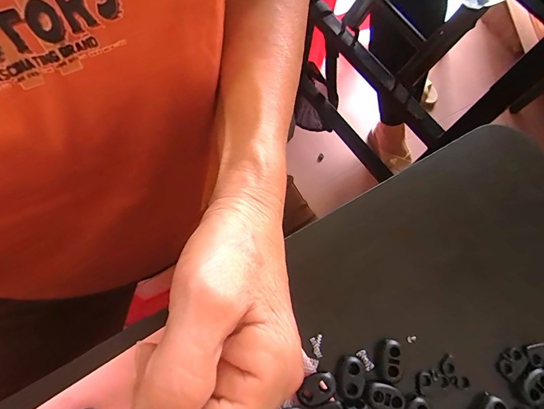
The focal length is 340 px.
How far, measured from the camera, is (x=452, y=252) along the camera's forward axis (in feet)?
1.165

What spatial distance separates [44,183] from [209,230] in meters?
0.121

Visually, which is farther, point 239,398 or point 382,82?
point 382,82

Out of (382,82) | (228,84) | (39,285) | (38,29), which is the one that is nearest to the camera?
(38,29)

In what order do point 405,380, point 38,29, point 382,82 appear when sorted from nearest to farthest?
point 38,29 < point 405,380 < point 382,82

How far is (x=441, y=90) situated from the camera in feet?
3.888

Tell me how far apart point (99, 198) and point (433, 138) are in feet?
1.592

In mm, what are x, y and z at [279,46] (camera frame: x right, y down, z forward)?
(5, -102, 222)

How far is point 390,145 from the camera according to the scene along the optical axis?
3.401ft

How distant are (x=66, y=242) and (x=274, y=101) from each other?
0.609ft

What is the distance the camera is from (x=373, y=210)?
42.2 centimetres

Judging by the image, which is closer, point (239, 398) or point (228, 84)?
point (239, 398)

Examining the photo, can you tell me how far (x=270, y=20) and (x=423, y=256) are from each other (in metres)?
0.305

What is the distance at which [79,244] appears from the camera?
263mm

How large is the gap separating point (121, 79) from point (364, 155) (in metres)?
0.620

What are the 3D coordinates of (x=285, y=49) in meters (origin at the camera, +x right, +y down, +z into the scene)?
(0.009, -0.101, 0.223)

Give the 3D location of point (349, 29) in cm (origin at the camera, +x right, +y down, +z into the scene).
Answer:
(12.6, -28.3, 55.3)

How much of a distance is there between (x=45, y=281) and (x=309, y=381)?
238 mm

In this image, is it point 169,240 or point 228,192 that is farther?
point 169,240

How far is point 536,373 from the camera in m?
0.195

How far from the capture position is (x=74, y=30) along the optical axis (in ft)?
0.486

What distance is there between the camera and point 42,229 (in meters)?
0.227

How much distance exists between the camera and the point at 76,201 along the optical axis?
0.222m
